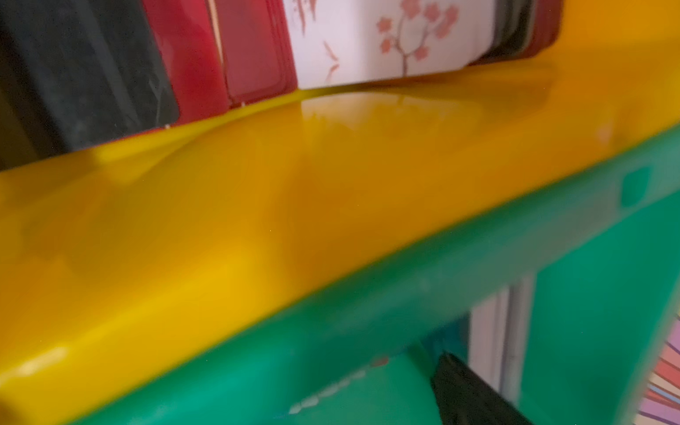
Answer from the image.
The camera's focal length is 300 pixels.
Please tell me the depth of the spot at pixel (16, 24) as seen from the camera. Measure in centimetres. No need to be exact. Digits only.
5

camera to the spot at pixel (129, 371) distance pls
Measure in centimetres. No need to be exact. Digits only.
3

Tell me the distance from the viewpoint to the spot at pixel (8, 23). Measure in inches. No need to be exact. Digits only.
2

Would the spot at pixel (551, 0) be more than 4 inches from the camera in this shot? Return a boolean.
False

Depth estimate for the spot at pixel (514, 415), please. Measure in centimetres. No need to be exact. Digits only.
8

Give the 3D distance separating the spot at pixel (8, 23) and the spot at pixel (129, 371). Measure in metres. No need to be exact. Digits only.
0.08

